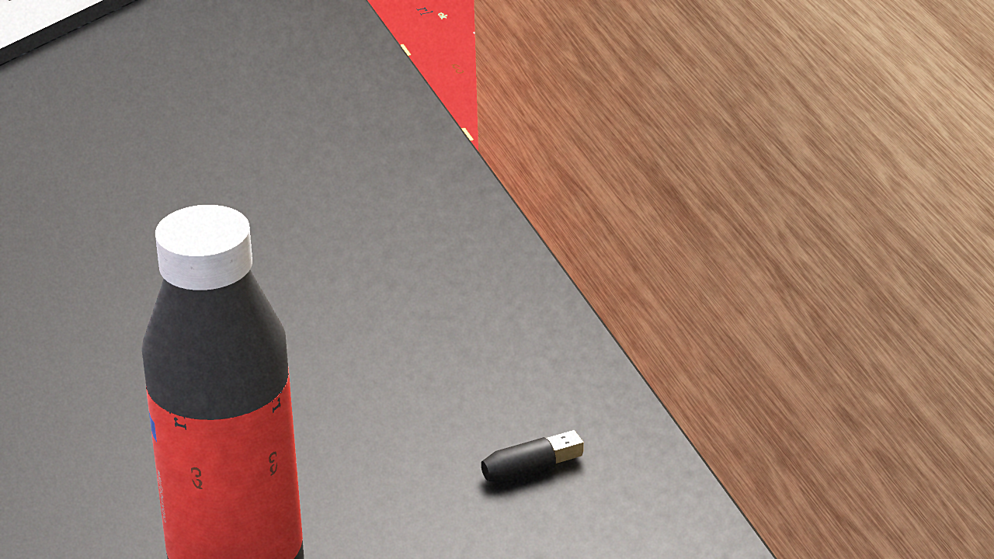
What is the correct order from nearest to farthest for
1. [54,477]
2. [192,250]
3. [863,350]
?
[192,250] < [54,477] < [863,350]

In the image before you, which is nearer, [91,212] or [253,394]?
[253,394]

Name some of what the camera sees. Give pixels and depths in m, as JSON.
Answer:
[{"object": "plug", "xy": [531, 456], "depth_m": 0.924}]

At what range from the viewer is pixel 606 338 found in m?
1.00

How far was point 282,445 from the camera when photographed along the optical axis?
842 millimetres

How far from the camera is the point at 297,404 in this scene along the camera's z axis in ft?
3.18

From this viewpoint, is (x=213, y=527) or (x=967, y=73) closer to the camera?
(x=213, y=527)

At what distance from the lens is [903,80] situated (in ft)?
4.06

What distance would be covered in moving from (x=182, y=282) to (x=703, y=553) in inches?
8.52

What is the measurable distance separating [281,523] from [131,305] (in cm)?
20.0

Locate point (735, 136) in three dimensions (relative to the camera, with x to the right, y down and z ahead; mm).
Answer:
(137, -82, 1453)

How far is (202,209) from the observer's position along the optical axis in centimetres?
81.8

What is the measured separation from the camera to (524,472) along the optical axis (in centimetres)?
92.5

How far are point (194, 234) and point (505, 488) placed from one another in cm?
17.9

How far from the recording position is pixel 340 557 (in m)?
0.90

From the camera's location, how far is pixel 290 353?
3.273 ft

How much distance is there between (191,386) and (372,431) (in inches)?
5.96

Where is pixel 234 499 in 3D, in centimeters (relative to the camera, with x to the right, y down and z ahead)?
(-8.7, 7.3, 84.0)
